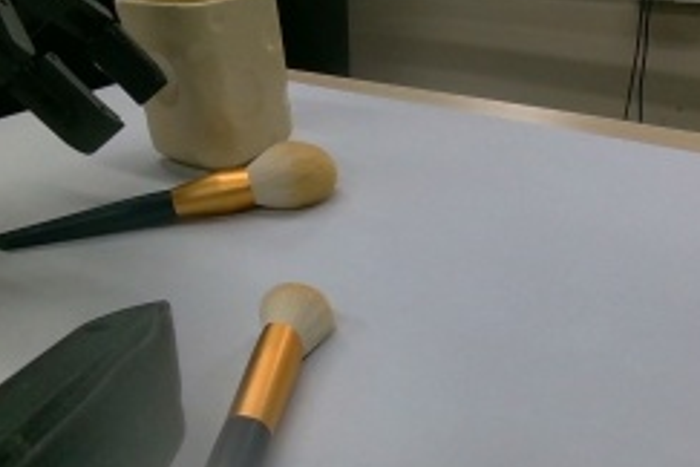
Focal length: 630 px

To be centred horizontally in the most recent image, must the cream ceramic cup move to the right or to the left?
Right
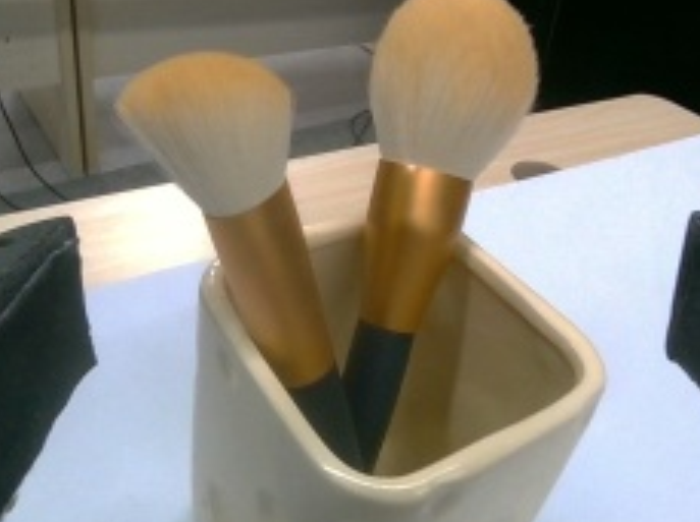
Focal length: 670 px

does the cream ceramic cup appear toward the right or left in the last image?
Right
